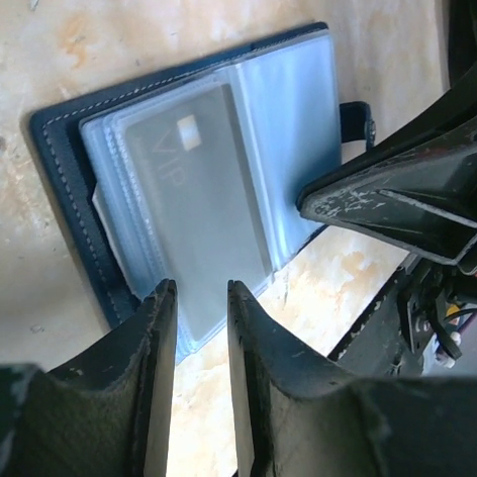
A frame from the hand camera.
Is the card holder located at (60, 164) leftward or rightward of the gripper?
Left
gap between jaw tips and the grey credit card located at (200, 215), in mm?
30 mm
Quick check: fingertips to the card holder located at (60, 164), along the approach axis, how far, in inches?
0.7 in
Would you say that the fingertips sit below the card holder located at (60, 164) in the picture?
Yes
